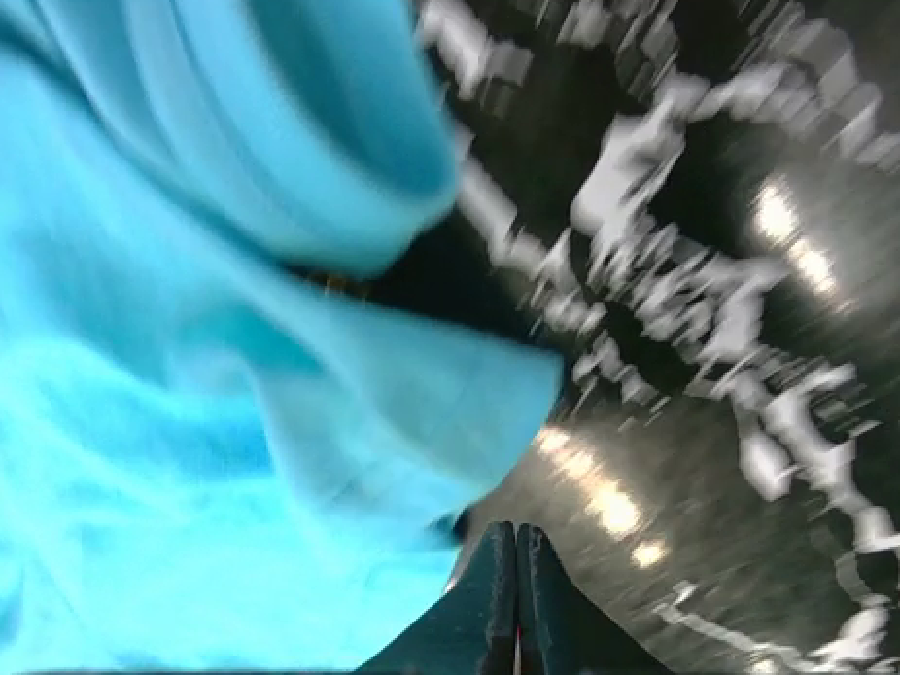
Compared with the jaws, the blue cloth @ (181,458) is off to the left.
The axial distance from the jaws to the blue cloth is 2.0 cm.
